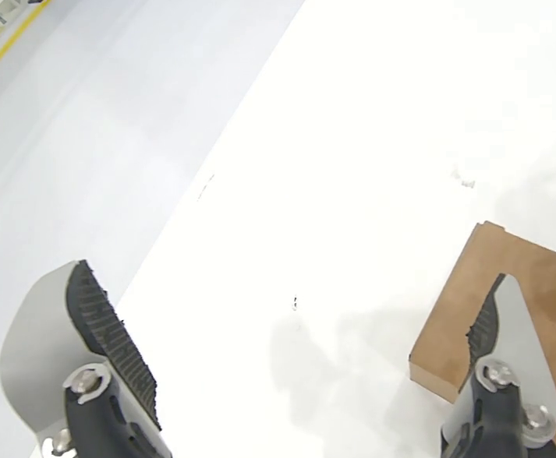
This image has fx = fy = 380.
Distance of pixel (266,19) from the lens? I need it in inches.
64.6
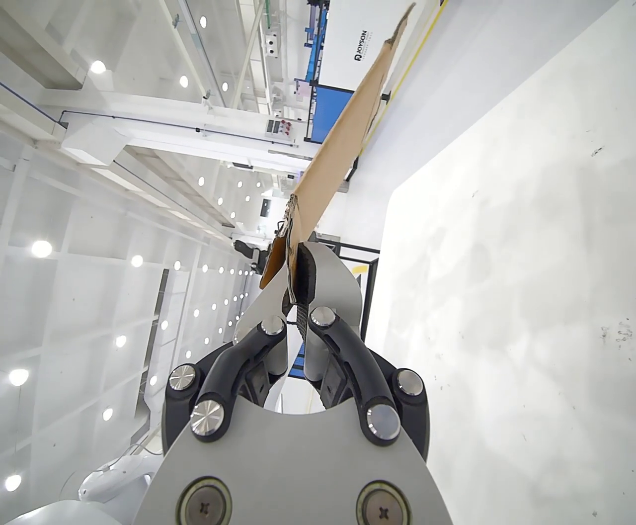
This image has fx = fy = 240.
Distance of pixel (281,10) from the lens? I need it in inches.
129.7
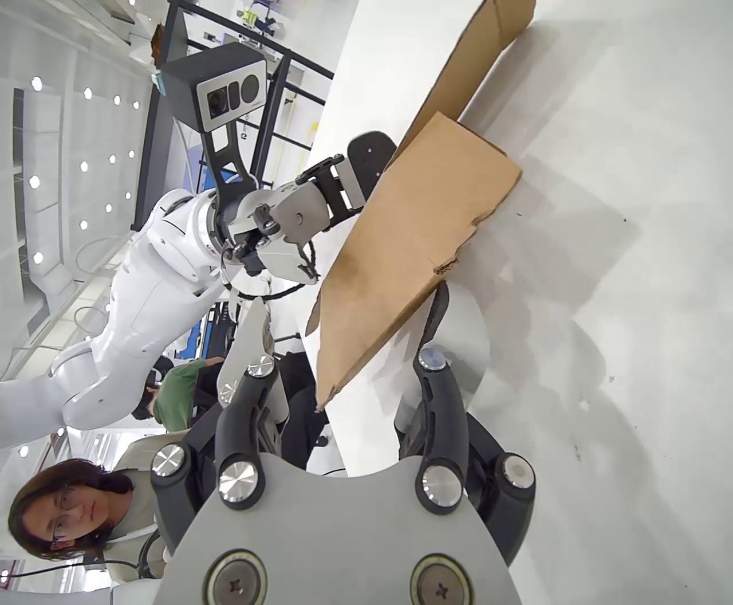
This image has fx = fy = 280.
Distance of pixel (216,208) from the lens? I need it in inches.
9.4
